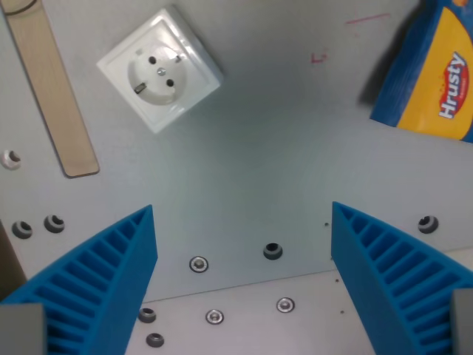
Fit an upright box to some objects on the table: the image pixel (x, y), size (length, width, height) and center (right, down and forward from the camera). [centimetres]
- white power socket: [162, 69], [6.2, 6.0, 5.1], [-5.1, -8.0, 32.7] cm

